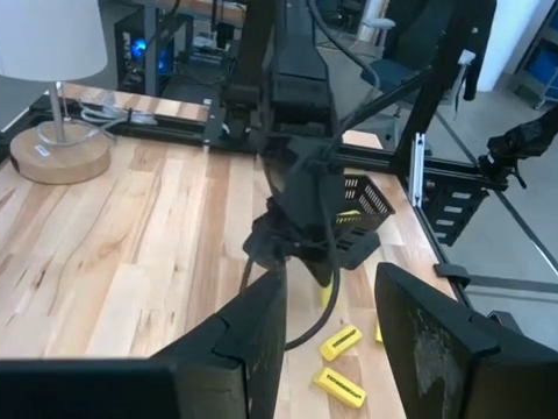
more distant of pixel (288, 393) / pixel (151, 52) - Pixel (151, 52)
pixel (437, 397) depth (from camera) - 0.07 m
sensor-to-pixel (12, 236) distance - 0.52 m
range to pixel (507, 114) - 4.06 m
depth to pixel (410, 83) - 0.70 m
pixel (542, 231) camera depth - 2.42 m
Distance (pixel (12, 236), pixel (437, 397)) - 0.59 m
